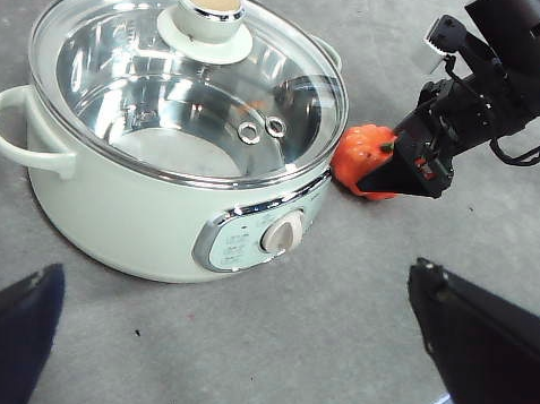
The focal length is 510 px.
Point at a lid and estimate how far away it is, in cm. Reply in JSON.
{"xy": [202, 108], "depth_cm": 51.1}
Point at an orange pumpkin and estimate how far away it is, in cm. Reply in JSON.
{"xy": [365, 147], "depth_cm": 50.6}
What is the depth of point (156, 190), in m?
0.315
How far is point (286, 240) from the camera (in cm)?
36.9
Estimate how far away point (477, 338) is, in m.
0.103
